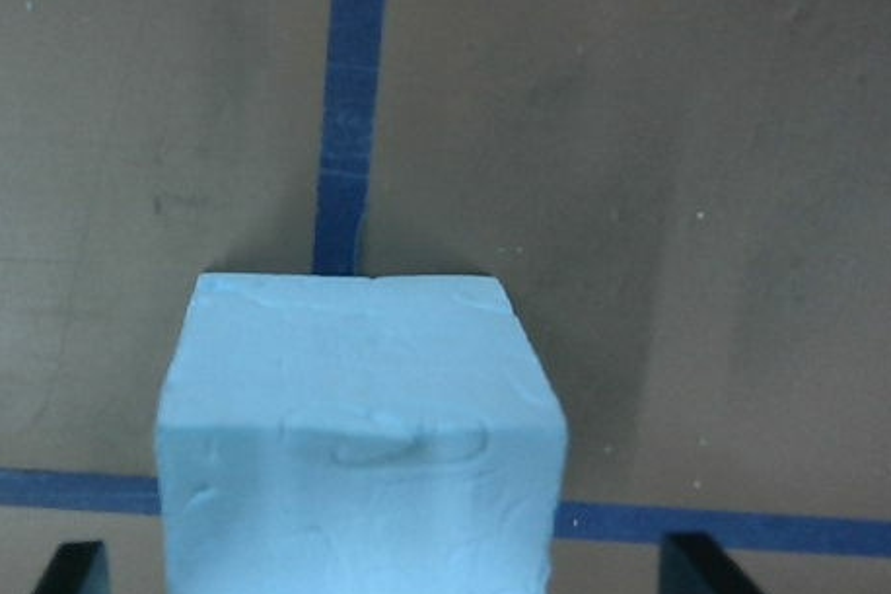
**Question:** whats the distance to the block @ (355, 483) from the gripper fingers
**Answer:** 3.5 centimetres

